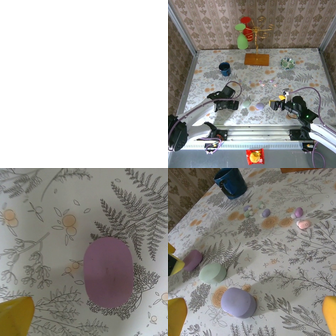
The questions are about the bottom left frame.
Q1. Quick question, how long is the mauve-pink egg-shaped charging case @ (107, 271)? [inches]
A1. The maximum extent of the mauve-pink egg-shaped charging case @ (107, 271) is roughly 2.8 in.

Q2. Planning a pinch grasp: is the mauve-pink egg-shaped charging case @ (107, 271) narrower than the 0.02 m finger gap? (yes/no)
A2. no

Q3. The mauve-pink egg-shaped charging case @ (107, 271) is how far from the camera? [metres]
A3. In this image, the depth of the mauve-pink egg-shaped charging case @ (107, 271) is roughly 0.133 m.

